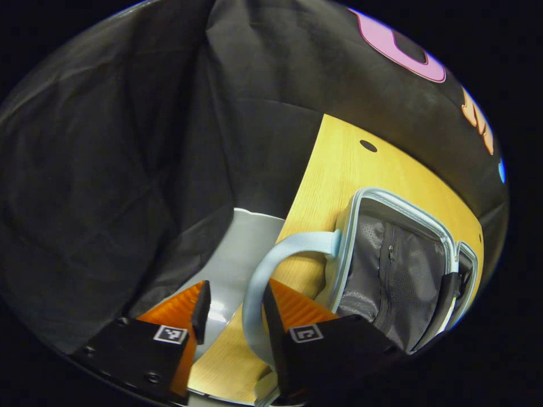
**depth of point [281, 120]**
22.4 inches

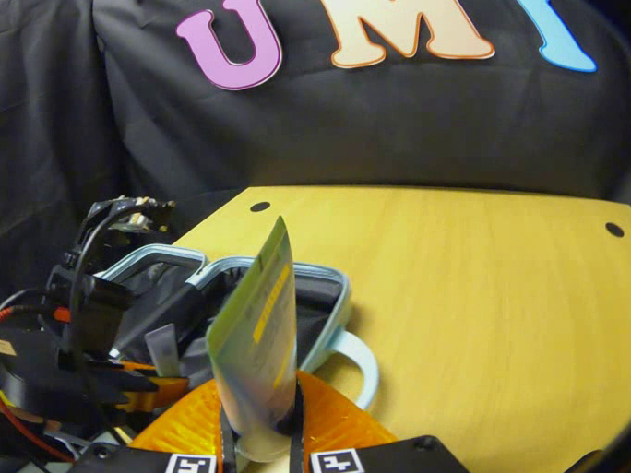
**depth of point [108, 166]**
32.2 inches

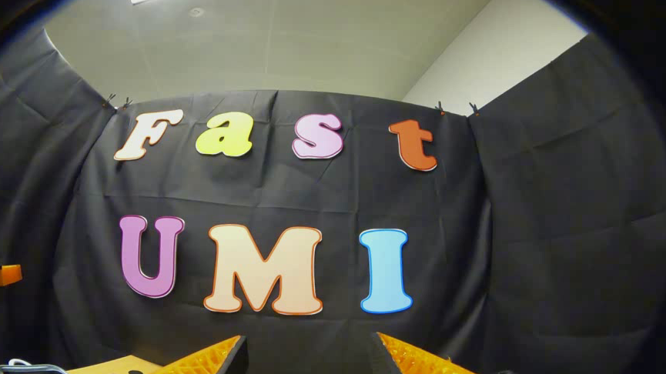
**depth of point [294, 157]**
35.9 inches

